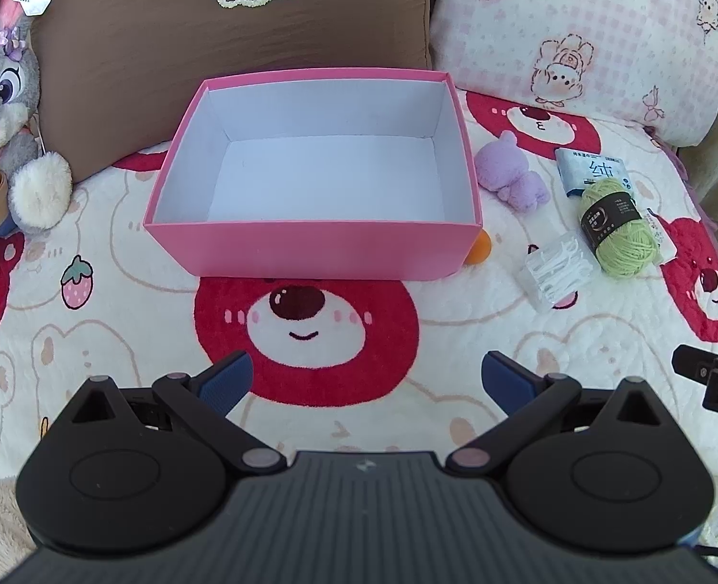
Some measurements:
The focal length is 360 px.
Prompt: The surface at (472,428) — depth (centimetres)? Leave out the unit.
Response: 29.6

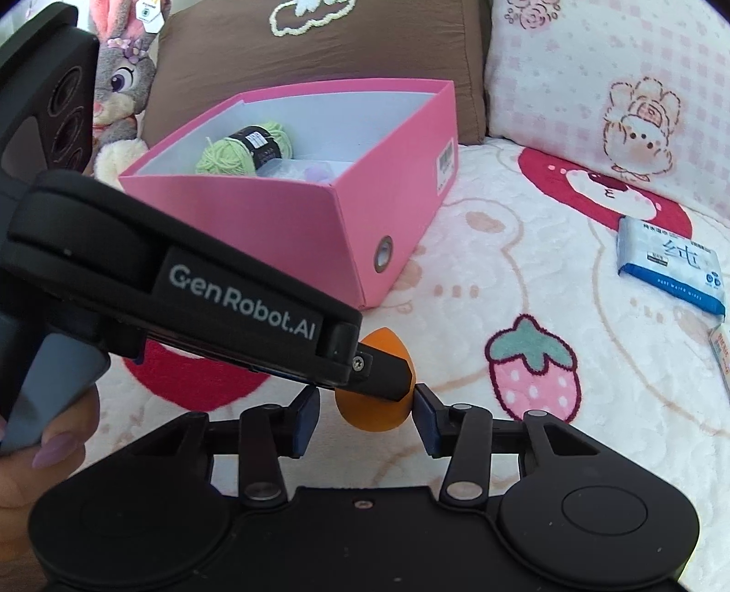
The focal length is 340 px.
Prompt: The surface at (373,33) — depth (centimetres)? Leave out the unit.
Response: 31.6

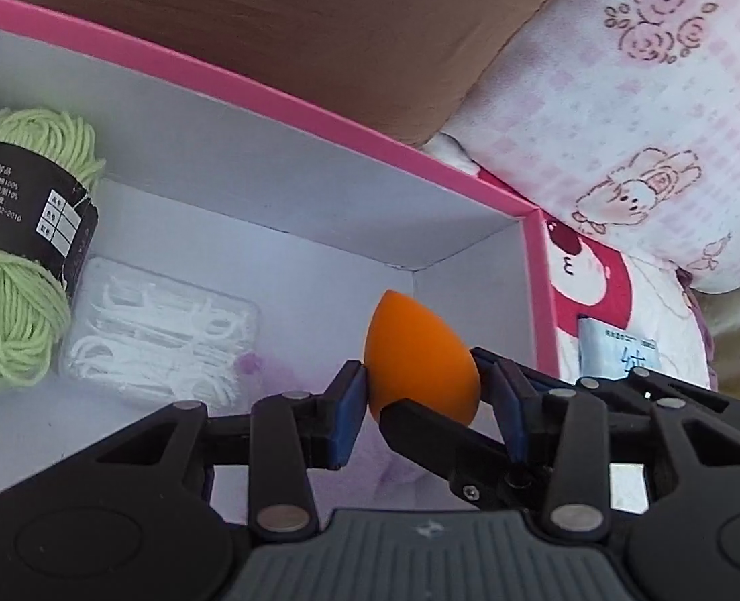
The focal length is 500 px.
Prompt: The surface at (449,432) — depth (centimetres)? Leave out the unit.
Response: 13.1

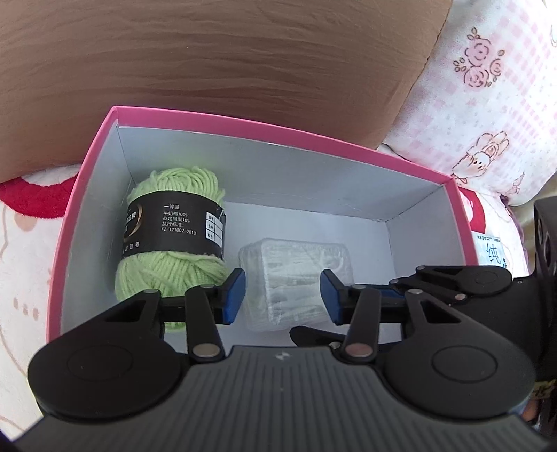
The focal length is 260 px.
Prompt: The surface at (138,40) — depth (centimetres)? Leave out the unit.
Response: 12.9

